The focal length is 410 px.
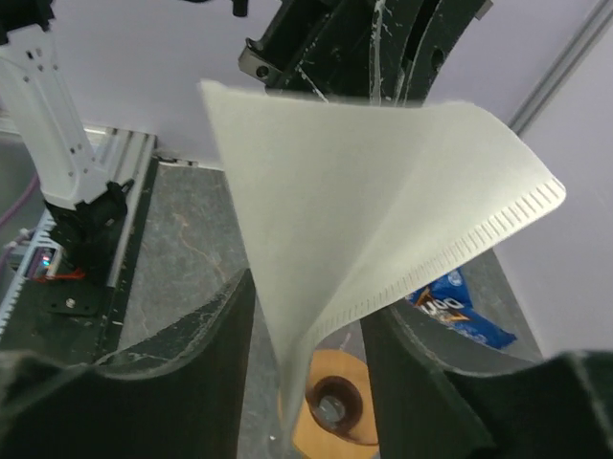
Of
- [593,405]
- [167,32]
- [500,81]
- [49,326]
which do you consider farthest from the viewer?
[500,81]

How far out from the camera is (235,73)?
2.459 ft

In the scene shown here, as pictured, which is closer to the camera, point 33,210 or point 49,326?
point 49,326

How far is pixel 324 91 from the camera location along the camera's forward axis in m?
0.184

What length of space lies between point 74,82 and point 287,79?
724 mm

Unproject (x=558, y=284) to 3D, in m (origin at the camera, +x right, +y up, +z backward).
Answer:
(0.456, -0.099, -0.734)

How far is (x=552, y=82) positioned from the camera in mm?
775

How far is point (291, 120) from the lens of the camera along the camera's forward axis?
10.9 centimetres

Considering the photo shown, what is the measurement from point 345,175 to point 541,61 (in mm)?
839

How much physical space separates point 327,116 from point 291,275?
0.151 ft

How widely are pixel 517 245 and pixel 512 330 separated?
0.613 ft

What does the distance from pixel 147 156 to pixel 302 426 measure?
1.960 feet

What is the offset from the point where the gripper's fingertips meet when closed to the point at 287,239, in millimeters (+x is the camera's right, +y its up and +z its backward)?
(-5, 15, 32)

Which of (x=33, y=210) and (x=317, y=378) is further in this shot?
(x=33, y=210)

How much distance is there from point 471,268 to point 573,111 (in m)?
0.346

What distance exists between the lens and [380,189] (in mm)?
113

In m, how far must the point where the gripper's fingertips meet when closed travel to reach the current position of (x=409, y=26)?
0.106

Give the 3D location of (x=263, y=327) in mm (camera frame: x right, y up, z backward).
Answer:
(-64, -148, -625)

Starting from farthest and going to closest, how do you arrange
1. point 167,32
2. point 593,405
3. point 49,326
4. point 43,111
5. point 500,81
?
point 500,81, point 167,32, point 49,326, point 43,111, point 593,405

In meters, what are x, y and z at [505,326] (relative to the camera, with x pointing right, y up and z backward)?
(0.367, -0.179, -0.753)

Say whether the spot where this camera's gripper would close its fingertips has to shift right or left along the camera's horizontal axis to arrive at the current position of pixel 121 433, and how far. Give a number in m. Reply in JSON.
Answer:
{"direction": "left", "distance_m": 0.024}

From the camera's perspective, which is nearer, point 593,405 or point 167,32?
point 593,405

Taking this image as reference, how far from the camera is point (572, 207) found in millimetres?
728

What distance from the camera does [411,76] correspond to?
0.166m

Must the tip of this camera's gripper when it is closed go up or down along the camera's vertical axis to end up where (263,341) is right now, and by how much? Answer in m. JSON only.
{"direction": "down", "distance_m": 0.148}

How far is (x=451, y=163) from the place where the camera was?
10.7 centimetres

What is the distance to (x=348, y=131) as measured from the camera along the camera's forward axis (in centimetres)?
10.9
